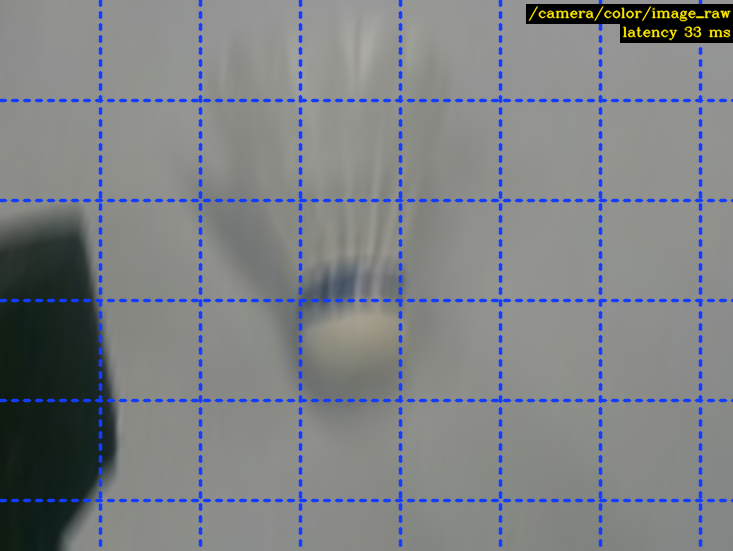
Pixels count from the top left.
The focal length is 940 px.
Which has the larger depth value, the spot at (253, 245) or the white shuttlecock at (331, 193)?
spot at (253, 245)
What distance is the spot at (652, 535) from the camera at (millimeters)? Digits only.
206
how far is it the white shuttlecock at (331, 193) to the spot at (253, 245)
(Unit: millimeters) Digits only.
43
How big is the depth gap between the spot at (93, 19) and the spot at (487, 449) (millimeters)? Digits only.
96
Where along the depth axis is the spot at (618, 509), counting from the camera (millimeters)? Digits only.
210
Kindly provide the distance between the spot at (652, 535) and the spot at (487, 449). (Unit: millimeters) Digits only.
43
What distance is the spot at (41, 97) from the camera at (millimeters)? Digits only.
295
